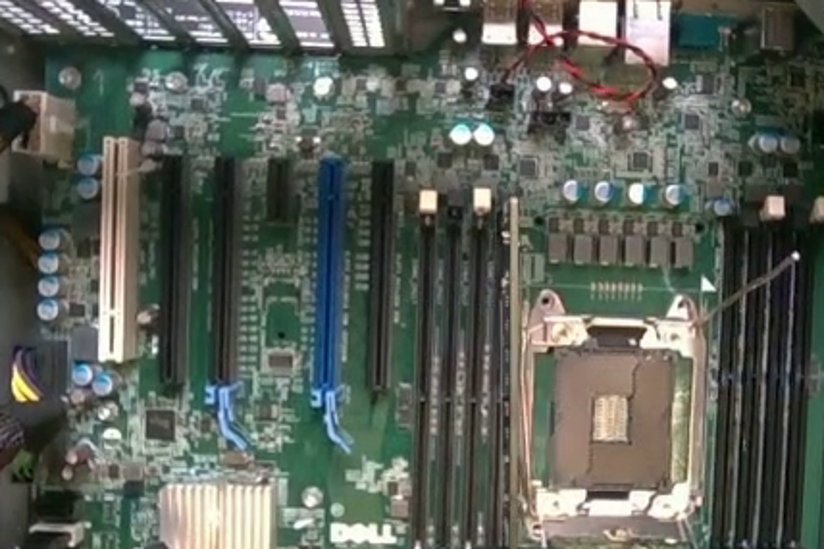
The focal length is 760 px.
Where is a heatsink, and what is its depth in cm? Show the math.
Pixel: (216, 526)
Endpoints: (160, 538), (274, 538)
Size in the image = 274 - 160 = 114 px
Real size: about 4.4 cm
Depth = focal length * real size / size in the image = 760 * 4.4 / 114 = 29.3 cm
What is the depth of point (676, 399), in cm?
31.4
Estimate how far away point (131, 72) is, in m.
0.302
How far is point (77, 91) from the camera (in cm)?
30.1
